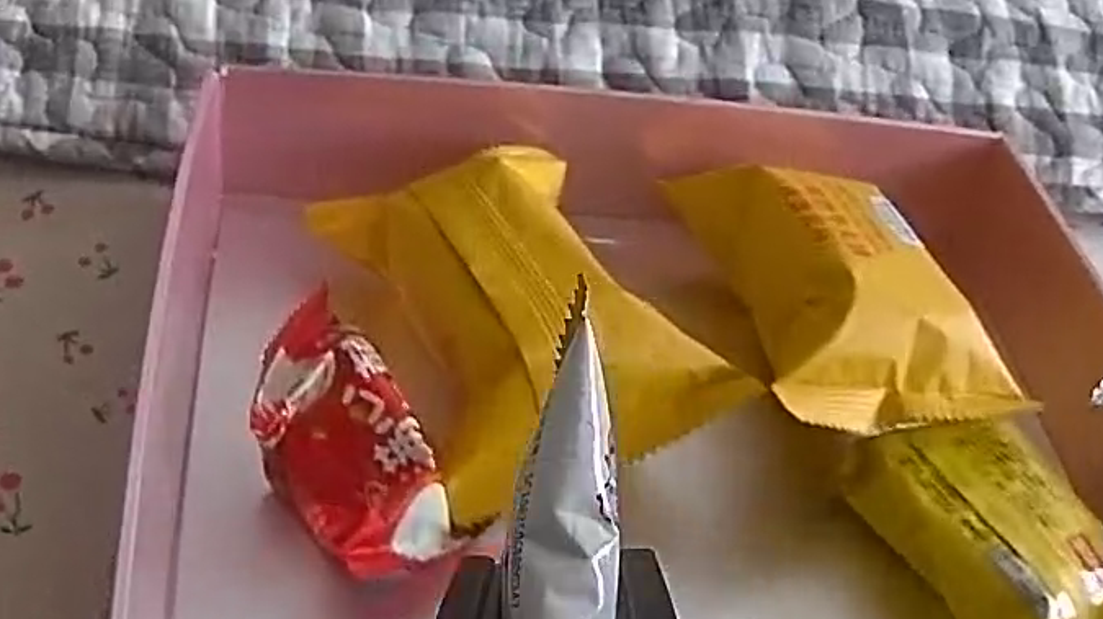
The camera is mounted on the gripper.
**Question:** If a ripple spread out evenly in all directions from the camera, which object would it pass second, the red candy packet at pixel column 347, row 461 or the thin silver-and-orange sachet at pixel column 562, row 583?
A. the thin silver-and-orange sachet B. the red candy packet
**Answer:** B

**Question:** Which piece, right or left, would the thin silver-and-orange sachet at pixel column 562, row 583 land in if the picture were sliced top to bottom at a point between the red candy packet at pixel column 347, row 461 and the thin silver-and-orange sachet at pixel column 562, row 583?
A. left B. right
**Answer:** B

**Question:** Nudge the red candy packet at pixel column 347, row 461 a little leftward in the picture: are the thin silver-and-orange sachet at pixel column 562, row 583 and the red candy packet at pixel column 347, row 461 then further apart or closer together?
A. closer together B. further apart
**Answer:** B

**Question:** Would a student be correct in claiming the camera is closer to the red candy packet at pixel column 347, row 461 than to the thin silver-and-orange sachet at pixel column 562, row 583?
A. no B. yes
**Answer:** A

